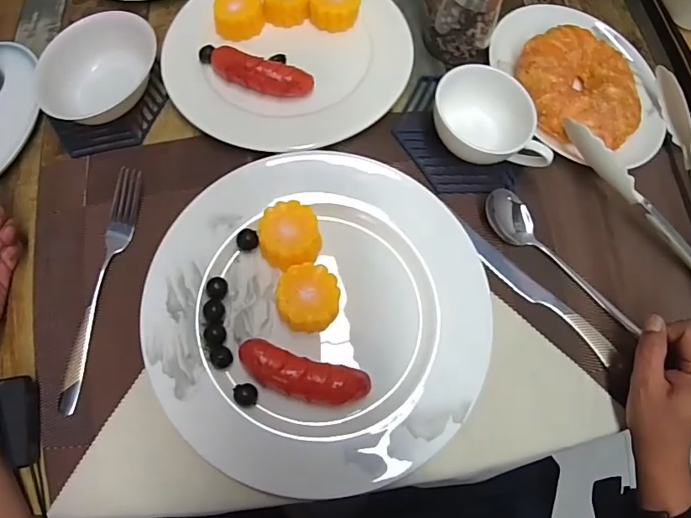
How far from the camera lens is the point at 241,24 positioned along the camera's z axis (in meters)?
0.424

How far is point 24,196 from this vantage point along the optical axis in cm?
39.7

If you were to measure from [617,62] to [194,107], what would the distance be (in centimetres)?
39.8

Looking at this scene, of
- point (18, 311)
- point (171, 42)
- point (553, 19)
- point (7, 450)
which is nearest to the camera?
point (7, 450)

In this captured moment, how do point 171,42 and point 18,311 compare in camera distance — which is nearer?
point 18,311

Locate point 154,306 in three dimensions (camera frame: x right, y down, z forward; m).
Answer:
(-0.141, 0.034, 0.365)

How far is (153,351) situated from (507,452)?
0.910 feet

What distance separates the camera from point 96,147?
41.3cm

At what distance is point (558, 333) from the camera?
395 millimetres

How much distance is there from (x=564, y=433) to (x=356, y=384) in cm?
17.8

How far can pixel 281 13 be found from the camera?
433mm

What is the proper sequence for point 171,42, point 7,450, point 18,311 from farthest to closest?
point 171,42
point 18,311
point 7,450

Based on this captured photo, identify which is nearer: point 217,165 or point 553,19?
point 217,165

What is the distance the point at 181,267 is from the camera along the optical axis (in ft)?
1.230

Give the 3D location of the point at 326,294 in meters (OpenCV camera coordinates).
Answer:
(-0.013, 0.024, 0.354)

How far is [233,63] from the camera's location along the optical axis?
412 millimetres

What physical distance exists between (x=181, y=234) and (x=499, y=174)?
266mm

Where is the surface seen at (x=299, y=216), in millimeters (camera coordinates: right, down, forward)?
(-32, -30, 368)

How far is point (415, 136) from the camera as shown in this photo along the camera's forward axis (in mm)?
435

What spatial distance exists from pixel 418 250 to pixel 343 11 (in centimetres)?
22.5

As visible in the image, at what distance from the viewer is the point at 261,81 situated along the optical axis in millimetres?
409

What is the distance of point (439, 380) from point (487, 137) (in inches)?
8.25

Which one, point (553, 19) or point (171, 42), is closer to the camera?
point (171, 42)
